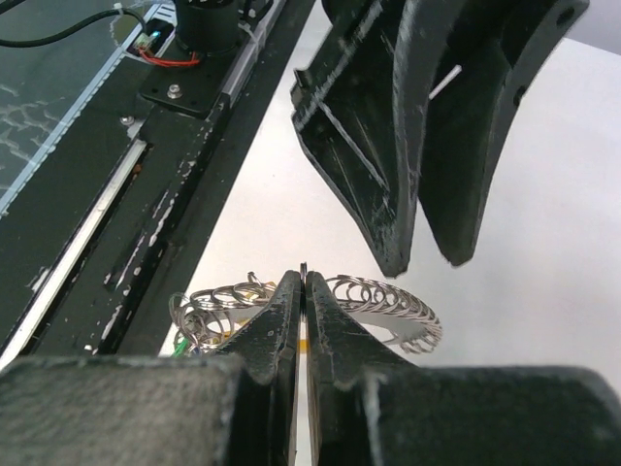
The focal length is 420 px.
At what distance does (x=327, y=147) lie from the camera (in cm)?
19.3

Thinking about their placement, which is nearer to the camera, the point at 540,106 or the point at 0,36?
the point at 0,36

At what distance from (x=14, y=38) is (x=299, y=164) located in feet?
1.033

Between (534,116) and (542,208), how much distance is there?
0.430ft

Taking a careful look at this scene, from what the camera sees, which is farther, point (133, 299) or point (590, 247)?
point (590, 247)

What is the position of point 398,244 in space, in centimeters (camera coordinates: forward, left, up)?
(16.8, -3.5, -0.4)

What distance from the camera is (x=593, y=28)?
2.037 ft

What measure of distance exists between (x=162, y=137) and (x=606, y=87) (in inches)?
21.87

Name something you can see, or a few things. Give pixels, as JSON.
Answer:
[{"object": "ring", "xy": [383, 296]}]

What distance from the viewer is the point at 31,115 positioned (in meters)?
0.375

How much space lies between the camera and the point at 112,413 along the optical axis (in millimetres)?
31

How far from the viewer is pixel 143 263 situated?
33.2cm

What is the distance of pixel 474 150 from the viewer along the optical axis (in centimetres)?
18.4

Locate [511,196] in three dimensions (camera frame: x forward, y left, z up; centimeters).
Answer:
(42.8, -20.6, 3.7)

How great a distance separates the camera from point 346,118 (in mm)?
177

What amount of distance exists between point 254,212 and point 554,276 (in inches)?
11.25

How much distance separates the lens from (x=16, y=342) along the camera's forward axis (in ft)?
0.949

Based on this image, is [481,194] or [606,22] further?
[606,22]
